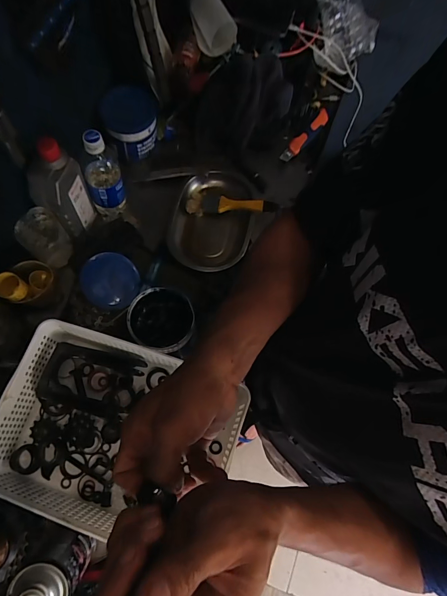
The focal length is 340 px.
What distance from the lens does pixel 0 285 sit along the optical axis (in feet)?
1.645

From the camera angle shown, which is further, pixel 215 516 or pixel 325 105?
pixel 325 105

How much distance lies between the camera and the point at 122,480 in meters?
0.257

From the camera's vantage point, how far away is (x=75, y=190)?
0.572m

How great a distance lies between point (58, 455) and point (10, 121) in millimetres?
464

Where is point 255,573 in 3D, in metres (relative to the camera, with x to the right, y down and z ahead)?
(0.018, 0.158, 0.174)

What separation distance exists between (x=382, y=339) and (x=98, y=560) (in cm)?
51.9

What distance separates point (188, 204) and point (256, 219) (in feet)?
0.445

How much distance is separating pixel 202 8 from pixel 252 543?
901mm

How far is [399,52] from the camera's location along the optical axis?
1038 mm

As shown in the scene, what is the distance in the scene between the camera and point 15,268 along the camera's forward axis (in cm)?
51.7

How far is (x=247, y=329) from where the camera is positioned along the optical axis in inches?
12.52

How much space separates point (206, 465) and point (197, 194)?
55.3cm

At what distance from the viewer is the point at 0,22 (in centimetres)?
41.6

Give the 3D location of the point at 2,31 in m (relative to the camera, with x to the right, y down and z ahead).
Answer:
(-0.256, -0.300, 0.421)

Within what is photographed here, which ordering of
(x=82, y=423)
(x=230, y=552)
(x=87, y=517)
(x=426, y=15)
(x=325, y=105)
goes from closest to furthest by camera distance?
1. (x=230, y=552)
2. (x=87, y=517)
3. (x=82, y=423)
4. (x=325, y=105)
5. (x=426, y=15)

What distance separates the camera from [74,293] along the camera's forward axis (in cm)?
60.3

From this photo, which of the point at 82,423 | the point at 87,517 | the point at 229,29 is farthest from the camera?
the point at 229,29

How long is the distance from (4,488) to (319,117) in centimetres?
90.6

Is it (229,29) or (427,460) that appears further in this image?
(229,29)

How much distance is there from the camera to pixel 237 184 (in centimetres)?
73.7

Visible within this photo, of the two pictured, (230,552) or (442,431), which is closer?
(230,552)

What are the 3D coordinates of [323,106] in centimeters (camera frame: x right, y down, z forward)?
(22.6, -42.7, 85.8)
